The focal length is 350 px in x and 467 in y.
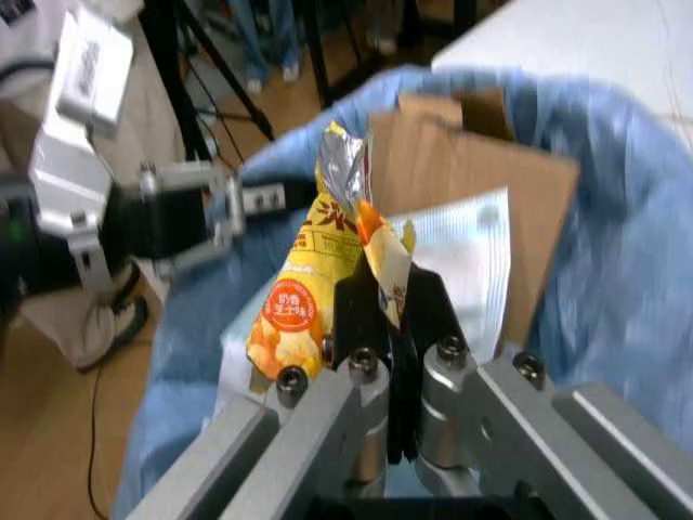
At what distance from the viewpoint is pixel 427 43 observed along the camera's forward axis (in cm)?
205.2

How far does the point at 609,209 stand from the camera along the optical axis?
16.0cm

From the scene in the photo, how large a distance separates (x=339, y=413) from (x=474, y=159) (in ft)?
0.475

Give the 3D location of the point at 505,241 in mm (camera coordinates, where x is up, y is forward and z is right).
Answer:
(8, 168, 78)

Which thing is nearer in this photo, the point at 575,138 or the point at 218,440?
the point at 218,440

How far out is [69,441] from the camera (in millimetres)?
1114

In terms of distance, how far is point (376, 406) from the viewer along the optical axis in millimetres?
85

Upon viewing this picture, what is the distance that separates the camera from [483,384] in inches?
2.99

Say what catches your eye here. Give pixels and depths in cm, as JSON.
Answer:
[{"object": "yellow wrapper", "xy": [309, 294], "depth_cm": 12.4}]

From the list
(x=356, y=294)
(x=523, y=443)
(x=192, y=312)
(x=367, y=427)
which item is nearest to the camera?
(x=523, y=443)

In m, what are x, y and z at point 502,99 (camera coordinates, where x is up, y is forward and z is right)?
(0.066, 0.188, 0.086)

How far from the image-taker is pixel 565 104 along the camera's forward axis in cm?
16.9

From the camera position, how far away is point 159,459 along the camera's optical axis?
184 mm

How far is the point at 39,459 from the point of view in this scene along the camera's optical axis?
3.622 feet

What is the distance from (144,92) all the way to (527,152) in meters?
0.761

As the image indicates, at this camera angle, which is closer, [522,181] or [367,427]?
[367,427]

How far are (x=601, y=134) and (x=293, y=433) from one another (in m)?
0.169

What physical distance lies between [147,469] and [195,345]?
5.4 centimetres
